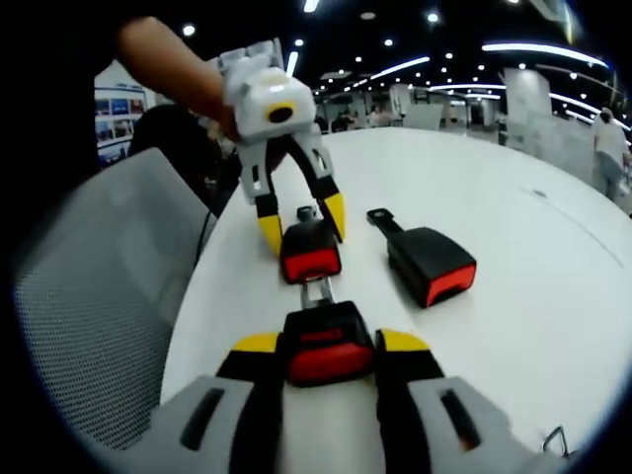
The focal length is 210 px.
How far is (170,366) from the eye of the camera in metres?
0.114

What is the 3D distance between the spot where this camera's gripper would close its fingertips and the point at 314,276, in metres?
0.061

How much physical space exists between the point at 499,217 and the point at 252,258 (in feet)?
1.075

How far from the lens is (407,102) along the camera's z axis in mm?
4583

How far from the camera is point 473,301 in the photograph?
0.418 feet

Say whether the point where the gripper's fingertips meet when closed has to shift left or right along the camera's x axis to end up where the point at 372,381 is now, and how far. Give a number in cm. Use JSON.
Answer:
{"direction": "right", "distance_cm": 2.5}

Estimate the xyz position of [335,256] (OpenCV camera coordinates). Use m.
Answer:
(0.010, 0.012, 0.173)

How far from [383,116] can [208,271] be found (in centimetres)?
535.8

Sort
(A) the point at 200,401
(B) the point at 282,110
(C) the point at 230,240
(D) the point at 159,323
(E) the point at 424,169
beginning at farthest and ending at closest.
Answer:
(E) the point at 424,169 > (C) the point at 230,240 > (D) the point at 159,323 > (B) the point at 282,110 > (A) the point at 200,401

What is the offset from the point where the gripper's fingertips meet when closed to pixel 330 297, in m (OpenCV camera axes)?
(0.002, -0.017, 0.035)

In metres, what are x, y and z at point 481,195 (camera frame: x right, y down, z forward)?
(0.266, -0.078, 0.270)

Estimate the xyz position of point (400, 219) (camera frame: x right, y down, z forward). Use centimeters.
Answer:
(9.5, -2.7, 24.5)

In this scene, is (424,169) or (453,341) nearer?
(453,341)

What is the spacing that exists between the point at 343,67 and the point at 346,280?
6349 mm

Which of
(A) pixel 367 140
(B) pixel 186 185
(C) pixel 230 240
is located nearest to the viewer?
(C) pixel 230 240

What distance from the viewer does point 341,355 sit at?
0.097 meters

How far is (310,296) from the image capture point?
165 millimetres

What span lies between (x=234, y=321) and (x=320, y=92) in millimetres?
6414

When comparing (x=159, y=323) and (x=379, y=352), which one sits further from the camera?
(x=159, y=323)

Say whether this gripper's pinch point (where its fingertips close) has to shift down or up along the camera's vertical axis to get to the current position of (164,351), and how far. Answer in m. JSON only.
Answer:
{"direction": "down", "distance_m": 0.050}

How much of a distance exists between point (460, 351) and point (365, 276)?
0.101 meters

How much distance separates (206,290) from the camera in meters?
0.191

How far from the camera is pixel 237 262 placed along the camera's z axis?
0.227 metres

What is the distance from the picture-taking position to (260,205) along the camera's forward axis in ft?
0.651

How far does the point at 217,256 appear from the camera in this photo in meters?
0.244

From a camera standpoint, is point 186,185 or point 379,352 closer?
point 379,352

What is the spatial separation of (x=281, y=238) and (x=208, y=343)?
119mm
